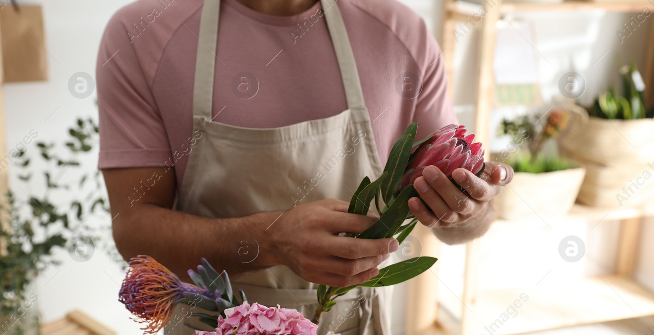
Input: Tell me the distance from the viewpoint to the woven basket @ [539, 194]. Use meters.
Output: The picture puts the woven basket @ [539, 194] at a depth of 1.64 meters.
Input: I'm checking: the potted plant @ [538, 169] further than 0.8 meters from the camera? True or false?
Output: true
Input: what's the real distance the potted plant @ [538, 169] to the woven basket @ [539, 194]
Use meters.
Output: The estimated distance from the woven basket @ [539, 194] to the potted plant @ [538, 169] is 0.06 meters.
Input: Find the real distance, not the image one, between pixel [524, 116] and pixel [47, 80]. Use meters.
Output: Straight-line distance, pixel [524, 116] to pixel [47, 80]: 1.23 meters.
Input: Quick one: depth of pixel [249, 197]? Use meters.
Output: The scene depth at pixel [249, 197] is 0.95 meters.
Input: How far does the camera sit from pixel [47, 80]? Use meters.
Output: Pixel [47, 80] sits 1.48 meters from the camera.
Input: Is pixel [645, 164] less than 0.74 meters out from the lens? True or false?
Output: false
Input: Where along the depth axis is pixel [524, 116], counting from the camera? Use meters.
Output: Pixel [524, 116] has a depth from the camera of 1.80 meters.
